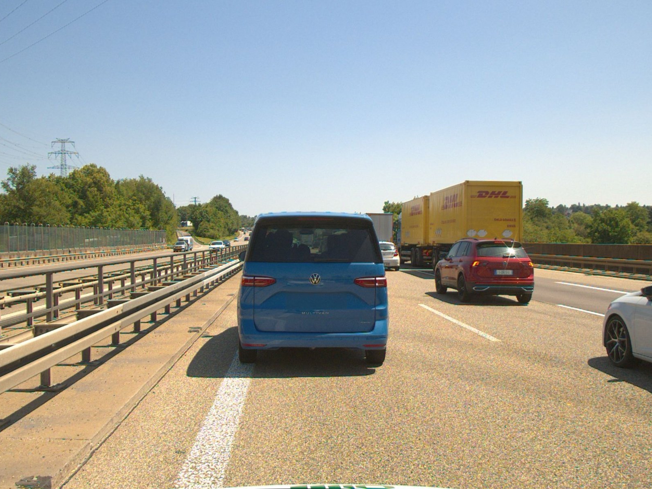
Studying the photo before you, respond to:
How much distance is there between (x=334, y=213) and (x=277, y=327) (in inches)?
57.6

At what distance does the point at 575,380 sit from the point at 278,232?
3767 millimetres

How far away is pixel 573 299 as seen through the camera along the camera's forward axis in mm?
18040

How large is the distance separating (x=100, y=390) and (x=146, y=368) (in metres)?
1.15

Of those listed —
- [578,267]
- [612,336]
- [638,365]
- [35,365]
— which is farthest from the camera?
[578,267]

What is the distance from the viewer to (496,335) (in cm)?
1108

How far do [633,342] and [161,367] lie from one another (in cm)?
577

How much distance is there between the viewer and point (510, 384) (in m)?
7.31

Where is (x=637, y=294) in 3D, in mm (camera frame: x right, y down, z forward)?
(3908, 597, 8378)

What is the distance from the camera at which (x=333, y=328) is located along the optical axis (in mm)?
7704

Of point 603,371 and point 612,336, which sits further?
point 612,336

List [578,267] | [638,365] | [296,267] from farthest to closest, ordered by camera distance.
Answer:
[578,267] → [638,365] → [296,267]

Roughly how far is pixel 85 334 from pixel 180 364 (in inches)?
73.4

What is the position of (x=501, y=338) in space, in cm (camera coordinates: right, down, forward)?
(285, 145, 1078)

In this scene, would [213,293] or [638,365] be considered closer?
[638,365]

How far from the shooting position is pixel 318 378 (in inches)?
295

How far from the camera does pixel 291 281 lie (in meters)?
7.68

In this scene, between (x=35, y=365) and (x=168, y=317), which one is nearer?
(x=35, y=365)

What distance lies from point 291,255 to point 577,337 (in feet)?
18.8

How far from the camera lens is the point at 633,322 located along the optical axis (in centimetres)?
822

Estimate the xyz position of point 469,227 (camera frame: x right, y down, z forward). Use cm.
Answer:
(622, -70, 2876)

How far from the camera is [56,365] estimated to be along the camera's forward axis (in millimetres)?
5540

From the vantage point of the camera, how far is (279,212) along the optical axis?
795 cm
